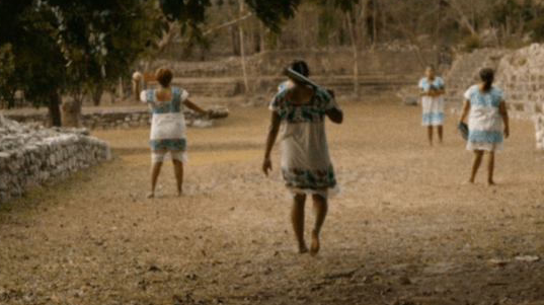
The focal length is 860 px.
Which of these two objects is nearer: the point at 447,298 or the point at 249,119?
the point at 447,298

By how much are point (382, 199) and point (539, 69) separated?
21.1 metres

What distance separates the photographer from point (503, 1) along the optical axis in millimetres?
47314

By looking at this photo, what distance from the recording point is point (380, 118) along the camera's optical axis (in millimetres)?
31828

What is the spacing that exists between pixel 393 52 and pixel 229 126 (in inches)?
846

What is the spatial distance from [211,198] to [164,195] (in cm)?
83

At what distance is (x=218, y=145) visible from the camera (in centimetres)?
2240

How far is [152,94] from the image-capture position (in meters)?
11.7

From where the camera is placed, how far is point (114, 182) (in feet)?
47.1

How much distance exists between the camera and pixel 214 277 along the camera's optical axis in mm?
7225

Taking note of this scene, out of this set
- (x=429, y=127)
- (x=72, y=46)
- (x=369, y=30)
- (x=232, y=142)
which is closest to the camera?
(x=72, y=46)

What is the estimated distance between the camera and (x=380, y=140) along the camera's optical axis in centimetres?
2187

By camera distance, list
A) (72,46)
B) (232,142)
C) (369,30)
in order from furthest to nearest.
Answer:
(369,30) > (232,142) > (72,46)

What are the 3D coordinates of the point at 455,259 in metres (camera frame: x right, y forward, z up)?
(1.62, 7.55, -0.95)

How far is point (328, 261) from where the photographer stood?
769 centimetres

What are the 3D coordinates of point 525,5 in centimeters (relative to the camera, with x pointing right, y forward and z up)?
(1466, 4903, 851)

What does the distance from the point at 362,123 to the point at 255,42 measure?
27844 mm

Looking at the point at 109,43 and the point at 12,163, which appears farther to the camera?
the point at 12,163

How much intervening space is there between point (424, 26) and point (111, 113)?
31.5 meters

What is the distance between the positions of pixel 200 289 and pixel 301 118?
183cm

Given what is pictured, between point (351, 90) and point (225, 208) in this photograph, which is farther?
point (351, 90)

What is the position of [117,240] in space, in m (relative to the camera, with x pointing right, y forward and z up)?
(-1.59, 8.99, -0.90)

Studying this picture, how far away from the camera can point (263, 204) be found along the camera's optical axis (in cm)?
1147
